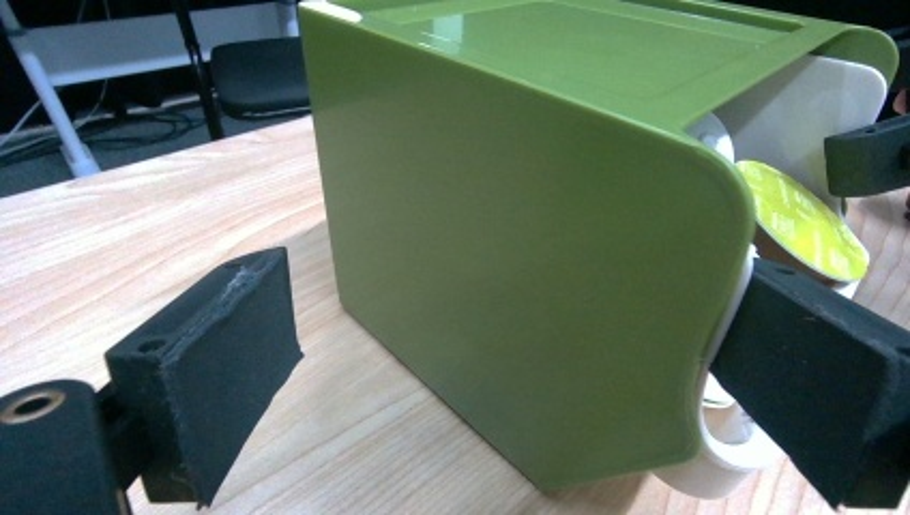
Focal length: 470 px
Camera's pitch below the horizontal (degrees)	40
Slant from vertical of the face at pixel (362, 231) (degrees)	2
